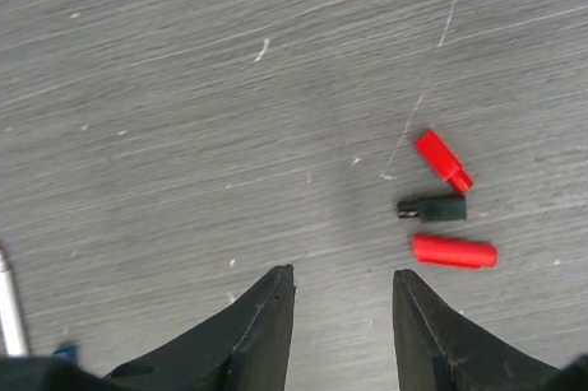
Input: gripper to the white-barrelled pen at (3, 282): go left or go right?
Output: left
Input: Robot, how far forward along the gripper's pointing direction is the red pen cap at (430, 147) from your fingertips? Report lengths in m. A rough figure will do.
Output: 0.10 metres
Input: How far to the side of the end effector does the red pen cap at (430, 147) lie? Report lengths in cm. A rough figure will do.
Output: right: 4 centimetres
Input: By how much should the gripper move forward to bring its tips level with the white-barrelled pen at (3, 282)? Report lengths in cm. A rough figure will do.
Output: 7 centimetres
